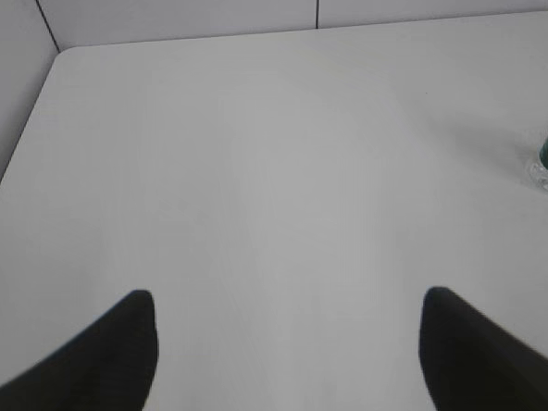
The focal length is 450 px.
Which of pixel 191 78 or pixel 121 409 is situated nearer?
pixel 121 409

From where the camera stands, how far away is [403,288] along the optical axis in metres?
0.387

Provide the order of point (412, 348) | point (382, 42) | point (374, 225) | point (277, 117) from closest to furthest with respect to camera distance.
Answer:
point (412, 348) → point (374, 225) → point (277, 117) → point (382, 42)

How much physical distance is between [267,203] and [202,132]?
139mm

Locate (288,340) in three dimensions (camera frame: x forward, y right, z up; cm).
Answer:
(36.2, 1.1, -10.5)

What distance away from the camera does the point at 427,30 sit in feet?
2.208

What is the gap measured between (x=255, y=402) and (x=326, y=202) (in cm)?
19.9

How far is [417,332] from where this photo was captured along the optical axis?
0.362 m

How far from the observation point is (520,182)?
0.461 meters

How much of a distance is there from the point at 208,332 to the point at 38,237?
201mm

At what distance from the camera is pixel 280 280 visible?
0.398 m

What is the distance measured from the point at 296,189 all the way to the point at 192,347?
0.188 m

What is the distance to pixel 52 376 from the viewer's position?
8.2 centimetres

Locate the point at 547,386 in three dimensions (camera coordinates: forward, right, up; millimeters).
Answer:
(75, 45, -29)

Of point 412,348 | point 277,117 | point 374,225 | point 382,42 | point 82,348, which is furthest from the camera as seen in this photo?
point 382,42

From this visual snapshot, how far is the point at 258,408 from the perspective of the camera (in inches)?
13.01

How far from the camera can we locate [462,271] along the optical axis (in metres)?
0.396

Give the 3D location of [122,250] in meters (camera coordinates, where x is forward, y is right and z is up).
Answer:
(0.428, -0.141, -0.042)

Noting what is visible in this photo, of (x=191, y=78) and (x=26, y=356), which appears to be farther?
(x=191, y=78)

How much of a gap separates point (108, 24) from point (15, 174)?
288mm

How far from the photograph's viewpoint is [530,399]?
2.85 inches

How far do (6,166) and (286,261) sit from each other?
0.367 meters
